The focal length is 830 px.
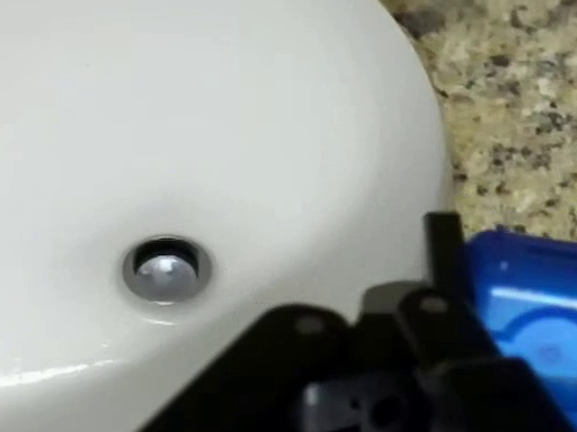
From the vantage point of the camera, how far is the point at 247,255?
34.8 cm

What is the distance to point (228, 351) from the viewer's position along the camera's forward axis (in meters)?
0.115

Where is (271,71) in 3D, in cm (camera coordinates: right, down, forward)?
(-0.6, -5.3, 30.2)

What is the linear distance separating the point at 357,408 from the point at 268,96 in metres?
0.204

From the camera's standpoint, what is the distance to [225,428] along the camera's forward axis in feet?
0.326

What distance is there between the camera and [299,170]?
0.327 metres

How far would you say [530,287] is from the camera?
0.514 feet

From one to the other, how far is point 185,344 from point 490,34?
0.183 m

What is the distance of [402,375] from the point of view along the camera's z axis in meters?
0.117

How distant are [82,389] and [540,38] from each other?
0.242m

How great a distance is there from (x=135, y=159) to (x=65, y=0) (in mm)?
63

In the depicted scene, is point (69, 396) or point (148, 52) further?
point (69, 396)

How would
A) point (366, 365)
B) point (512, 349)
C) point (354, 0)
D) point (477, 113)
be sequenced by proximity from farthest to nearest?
point (477, 113) > point (354, 0) > point (512, 349) > point (366, 365)

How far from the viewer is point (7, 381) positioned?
0.379m

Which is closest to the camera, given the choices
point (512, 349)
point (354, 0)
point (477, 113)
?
point (512, 349)

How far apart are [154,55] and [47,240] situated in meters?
0.089

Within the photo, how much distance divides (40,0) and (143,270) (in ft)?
0.377

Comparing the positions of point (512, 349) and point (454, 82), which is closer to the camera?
point (512, 349)

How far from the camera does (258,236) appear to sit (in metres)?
0.344

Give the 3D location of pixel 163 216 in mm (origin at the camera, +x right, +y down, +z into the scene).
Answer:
(-47, 0, 334)

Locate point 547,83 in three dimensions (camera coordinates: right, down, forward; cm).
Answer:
(10.0, -5.1, 30.7)

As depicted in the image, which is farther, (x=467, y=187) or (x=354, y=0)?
(x=467, y=187)

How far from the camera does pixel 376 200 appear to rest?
1.107ft
